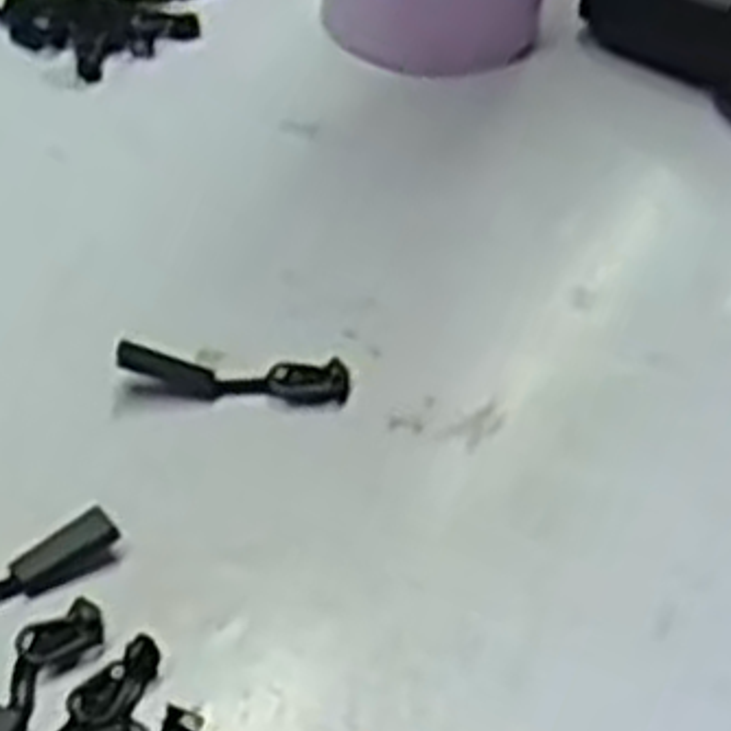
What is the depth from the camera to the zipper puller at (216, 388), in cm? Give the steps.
Edge pixels: (117, 367), (352, 388)
Actual span across the line of sight ≈ 5.5 cm
Span in the image = sqrt((352 - 117)^2 + (388 - 367)^2) = 236 px
Focal length ≈ 1610 px
Depth = focal length * actual span / span in the image = 1610 * 5.5 / 236 = 37.5 cm
